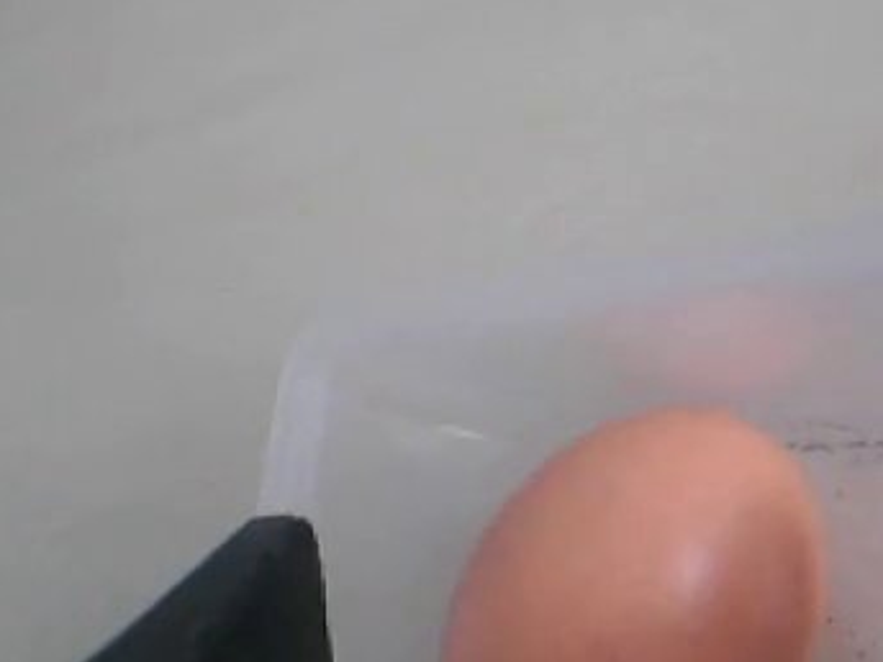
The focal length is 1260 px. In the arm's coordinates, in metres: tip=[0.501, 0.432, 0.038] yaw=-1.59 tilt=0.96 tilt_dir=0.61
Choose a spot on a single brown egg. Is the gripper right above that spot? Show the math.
Single brown egg: pixel (632, 619)
Spot straight below the gripper: (802, 629)
Gap right in the picture ≈ -0.015 m
Gap up in the picture ≈ 0.001 m
Picture right, in the arm's axes = (cos(yaw), sin(yaw)) = (cos(-1.59), sin(-1.59)) = (-0.019, -1.000)
Picture up, in the arm's axes = (-sin(yaw), cos(yaw)) = (1.000, -0.019)
Move = gap right * picture right + gap up * picture up = -0.015 * (-0.019, -1.000) + 0.001 * (1.000, -0.019) = (0.001, 0.015) m
New position = tip + move = (0.501, 0.432) + (0.001, 0.015) = (0.502, 0.447) m
Distance to move = sqrt(0.001^2 + 0.015^2) = 0.015 m
Lined up (within 0.02 m)? 0.015 < 0.02, so yes
